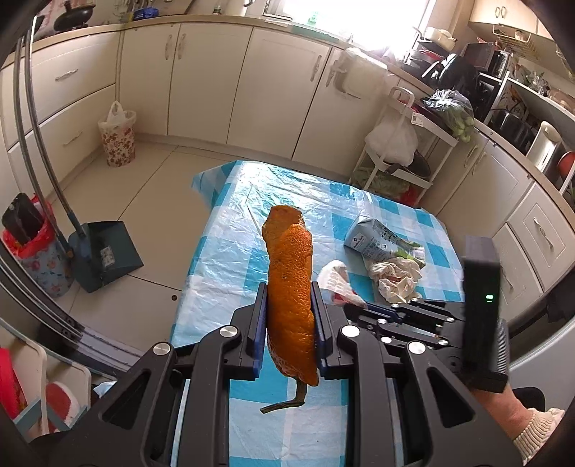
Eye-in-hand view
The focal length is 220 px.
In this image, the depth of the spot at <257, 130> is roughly 41.5 inches.
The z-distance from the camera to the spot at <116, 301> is 20.2 inches.
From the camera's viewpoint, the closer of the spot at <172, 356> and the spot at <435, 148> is the spot at <172, 356>.
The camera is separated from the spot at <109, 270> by 20.3 inches.
